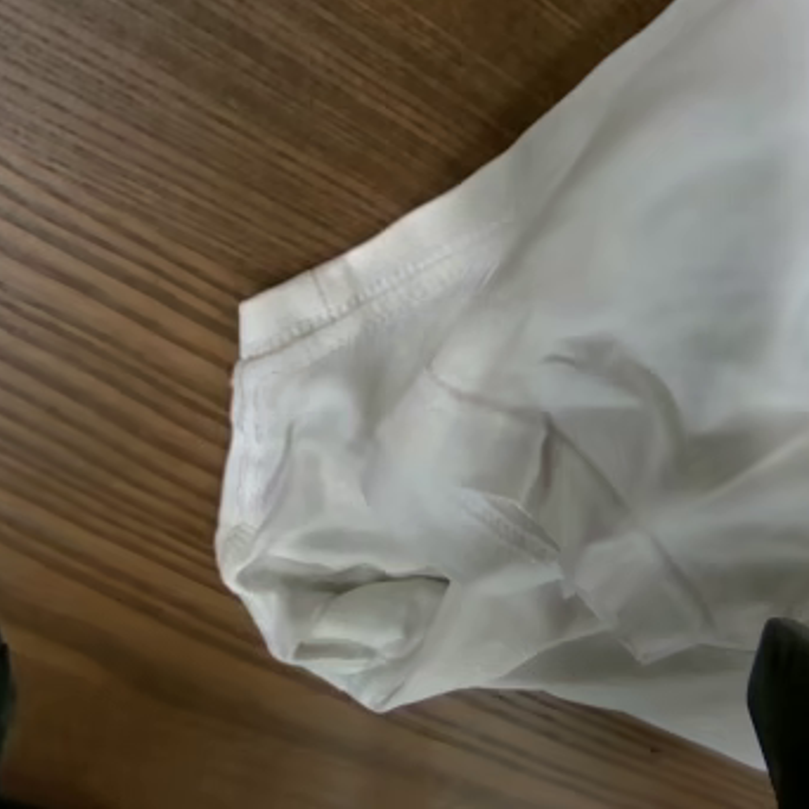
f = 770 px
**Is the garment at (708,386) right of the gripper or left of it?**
right

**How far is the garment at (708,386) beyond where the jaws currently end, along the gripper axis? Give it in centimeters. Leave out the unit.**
10.2

